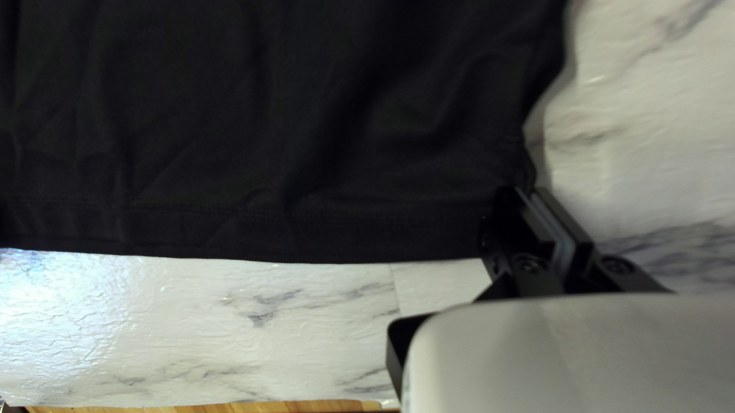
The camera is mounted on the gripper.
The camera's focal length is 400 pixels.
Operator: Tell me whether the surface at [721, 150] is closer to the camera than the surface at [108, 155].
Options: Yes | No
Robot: Yes
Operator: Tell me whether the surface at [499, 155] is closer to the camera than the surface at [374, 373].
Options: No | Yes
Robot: Yes
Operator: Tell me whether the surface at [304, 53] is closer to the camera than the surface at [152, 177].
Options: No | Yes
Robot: Yes
